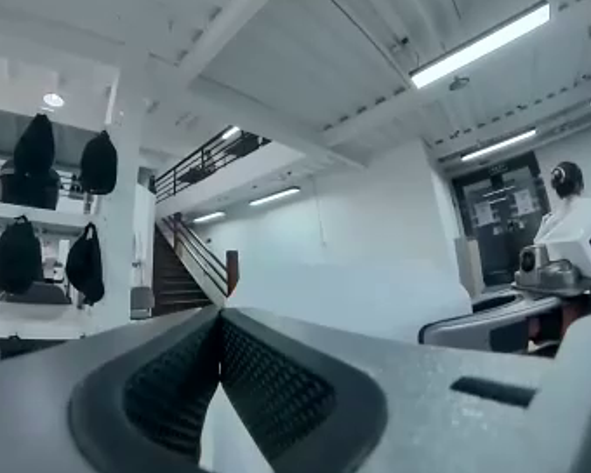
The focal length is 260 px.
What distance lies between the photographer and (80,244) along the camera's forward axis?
716 millimetres

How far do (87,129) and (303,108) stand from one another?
231.9 centimetres

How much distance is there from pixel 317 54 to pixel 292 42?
0.26m

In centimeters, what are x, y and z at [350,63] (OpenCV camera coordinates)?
(56.2, -146.2, 204.4)

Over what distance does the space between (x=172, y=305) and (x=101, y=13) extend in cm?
373.4

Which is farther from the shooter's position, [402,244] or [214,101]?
[402,244]

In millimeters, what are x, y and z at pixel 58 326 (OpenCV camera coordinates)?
(-783, 367, 672)

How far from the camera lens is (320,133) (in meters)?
3.18

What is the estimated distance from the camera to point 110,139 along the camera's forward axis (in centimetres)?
79.9

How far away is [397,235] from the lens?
13.051 ft

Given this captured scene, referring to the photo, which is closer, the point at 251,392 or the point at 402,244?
the point at 251,392

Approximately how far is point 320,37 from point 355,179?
2.76 m

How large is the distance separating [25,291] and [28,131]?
22.44 inches

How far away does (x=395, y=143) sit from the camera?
12.738 ft

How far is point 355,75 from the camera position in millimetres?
2225

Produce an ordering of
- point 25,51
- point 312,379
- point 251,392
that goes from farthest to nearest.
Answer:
point 25,51, point 251,392, point 312,379

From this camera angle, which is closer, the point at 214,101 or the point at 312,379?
the point at 312,379

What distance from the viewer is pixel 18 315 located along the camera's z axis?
0.65 meters

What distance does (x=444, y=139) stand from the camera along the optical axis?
3.96 meters

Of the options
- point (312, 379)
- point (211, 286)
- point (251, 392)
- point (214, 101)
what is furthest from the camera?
point (211, 286)

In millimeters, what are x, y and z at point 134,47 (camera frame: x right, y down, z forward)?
(-1108, -1373, 1334)

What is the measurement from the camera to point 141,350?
0.06 metres

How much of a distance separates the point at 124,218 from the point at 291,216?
3.87m
